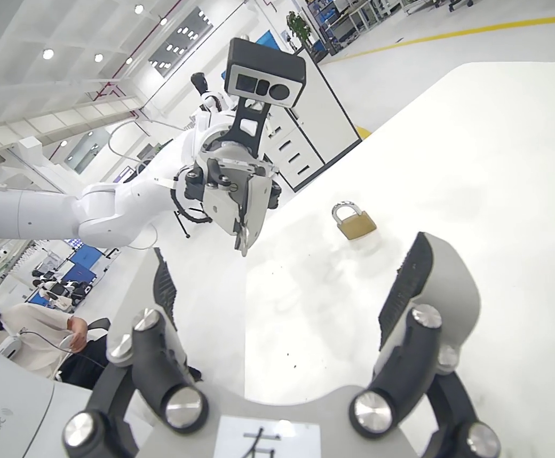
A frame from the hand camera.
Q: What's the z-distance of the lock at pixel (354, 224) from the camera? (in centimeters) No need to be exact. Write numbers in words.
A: Thirty-six centimetres.
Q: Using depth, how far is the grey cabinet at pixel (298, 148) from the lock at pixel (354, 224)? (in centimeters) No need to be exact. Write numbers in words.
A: One hundred seventy-seven centimetres.
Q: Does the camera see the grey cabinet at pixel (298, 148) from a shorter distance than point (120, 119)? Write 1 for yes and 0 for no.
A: 1
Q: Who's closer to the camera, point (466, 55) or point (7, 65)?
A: Point (466, 55).
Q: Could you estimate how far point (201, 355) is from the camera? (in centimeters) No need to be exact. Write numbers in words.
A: One hundred seventy-nine centimetres.
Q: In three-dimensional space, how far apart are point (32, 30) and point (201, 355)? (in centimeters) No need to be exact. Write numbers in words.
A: Four hundred eighty-three centimetres.
